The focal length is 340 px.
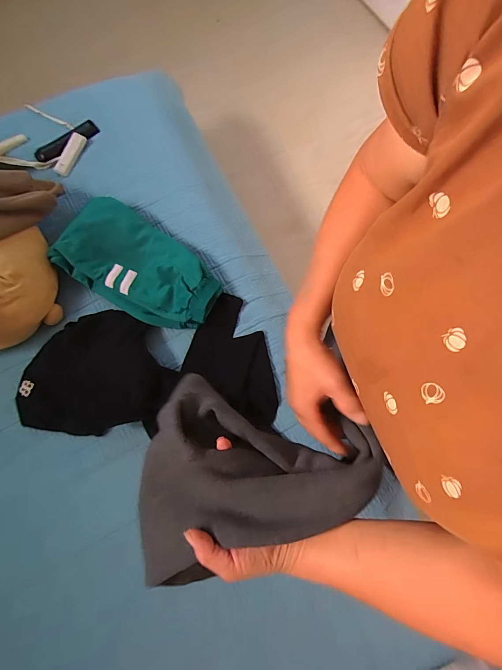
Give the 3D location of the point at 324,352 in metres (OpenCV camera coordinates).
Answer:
(0.081, 0.020, 0.381)

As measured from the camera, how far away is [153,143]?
1.08m

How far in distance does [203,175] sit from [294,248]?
569 millimetres

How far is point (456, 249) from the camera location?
19.8 cm

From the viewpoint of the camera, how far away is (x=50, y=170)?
100.7cm

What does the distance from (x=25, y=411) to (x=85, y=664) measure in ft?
2.93

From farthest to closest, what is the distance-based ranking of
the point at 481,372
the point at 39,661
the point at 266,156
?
the point at 266,156 → the point at 39,661 → the point at 481,372

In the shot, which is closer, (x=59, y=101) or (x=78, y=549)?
(x=78, y=549)

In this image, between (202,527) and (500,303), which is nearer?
(500,303)

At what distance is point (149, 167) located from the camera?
1.05m

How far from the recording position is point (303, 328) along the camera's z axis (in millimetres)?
393

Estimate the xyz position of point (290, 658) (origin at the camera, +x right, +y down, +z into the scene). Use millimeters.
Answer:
(124, 1031, 1099)

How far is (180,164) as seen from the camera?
105.6 cm

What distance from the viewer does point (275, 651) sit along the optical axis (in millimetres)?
1114

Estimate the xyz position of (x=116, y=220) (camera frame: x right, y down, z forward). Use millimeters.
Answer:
(-339, -289, 869)

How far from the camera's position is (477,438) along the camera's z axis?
0.690 ft

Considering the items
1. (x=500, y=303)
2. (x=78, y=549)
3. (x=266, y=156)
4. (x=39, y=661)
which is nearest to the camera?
(x=500, y=303)

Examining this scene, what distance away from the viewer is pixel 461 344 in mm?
215

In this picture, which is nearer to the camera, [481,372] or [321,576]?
[481,372]

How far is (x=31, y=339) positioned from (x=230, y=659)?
1167mm

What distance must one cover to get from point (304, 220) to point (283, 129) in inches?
16.32

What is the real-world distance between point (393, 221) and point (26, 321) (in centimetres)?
85.8

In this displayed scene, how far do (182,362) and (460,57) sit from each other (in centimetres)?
76.9
